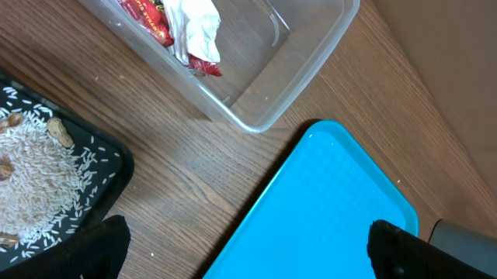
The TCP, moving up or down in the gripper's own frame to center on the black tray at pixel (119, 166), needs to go 0.056 m down.
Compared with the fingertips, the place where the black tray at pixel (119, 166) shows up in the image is higher.
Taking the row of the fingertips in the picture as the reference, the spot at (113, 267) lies below it.
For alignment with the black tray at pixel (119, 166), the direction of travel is left.
